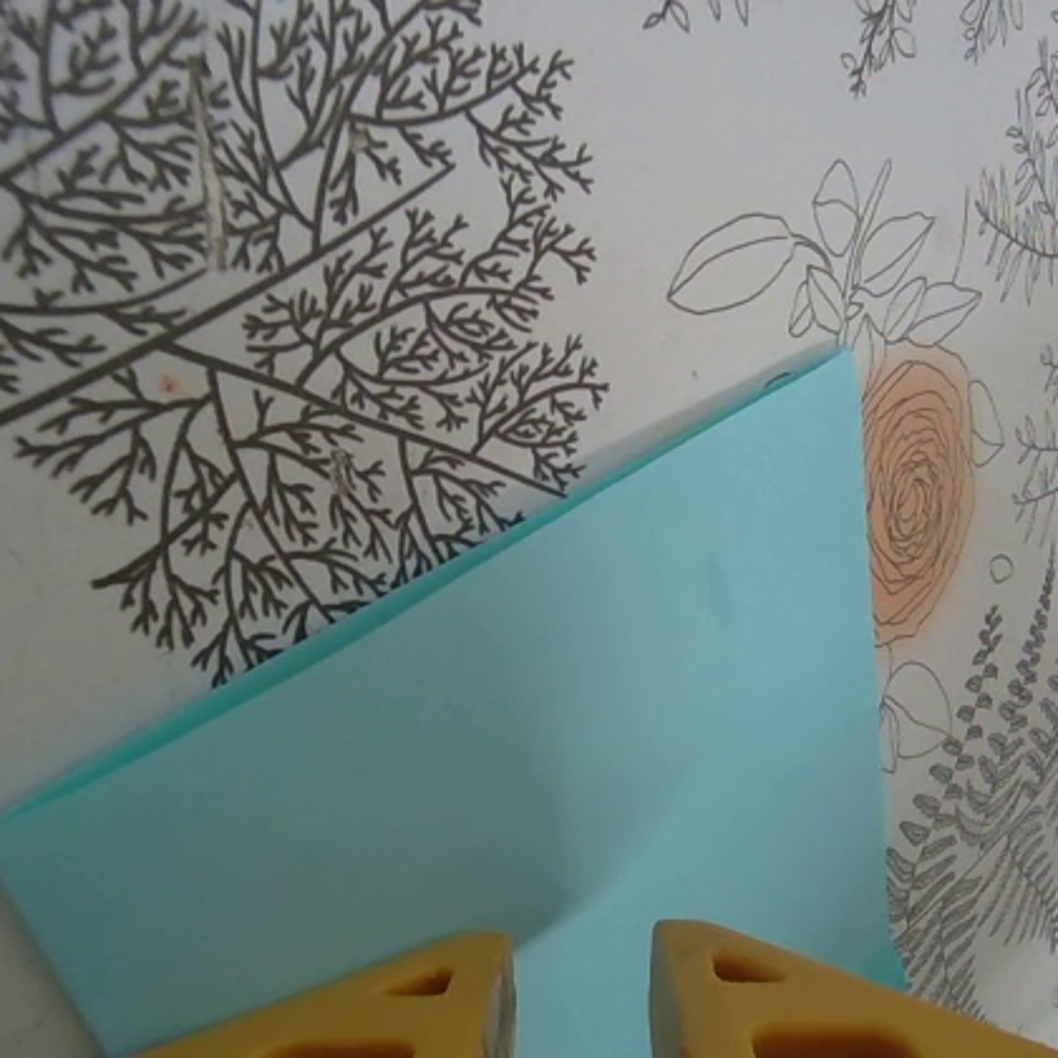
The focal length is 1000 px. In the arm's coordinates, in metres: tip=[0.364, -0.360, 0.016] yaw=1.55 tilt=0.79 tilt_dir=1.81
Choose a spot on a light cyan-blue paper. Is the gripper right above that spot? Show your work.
Light cyan-blue paper: at (603, 731)
Where the gripper would land: (543, 951)
Gap right in the picture: about 0.009 m
Gap up in the picture: about 0.021 m
Picture right, in the arm's axes = (cos(yaw), sin(yaw)) = (cos(1.55), sin(1.55)) = (0.021, 1.000)
Picture up, in the arm's axes = (-sin(yaw), cos(yaw)) = (-1.000, 0.021)
Move = gap right * picture right + gap up * picture up = 0.009 * (0.021, 1.000) + 0.021 * (-1.000, 0.021) = (-0.021, 0.009) m
Goal = tip + move = (0.364, -0.360) + (-0.021, 0.009) = (0.343, -0.351) m
Length of the move = sqrt((-0.021)^2 + 0.009^2) = 0.023 m
Lined up (within 0.02 m)? 0.023 >= 0.02, so no
